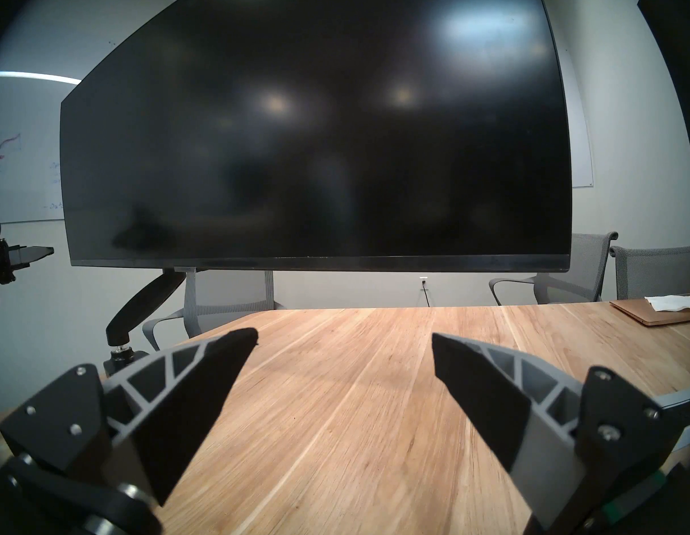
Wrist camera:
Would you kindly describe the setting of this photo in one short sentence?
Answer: It looks like an office or meeting room with a table, chairs and a whiteboard on the wall.
Estimate the distance from the camera to the monitor at [317, 141]. I need it in inches.
Answer: Estimated at 10.6 in.
Pixel [384, 366] further away than pixel [237, 144]? (Y/N)
Answer: Y
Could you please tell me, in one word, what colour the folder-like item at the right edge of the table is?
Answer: Brown
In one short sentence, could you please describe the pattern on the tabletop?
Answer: The tabletop has a streaky wood grain with some paler lines running through it.
How far does pixel [388, 332] sit from the monitor at [317, 141], in inches?
Answer: My estimate is 19.1 in.
At what distance from the camera does pixel [388, 332] appear, in inches?
Answer: 25.4 in from the camera.
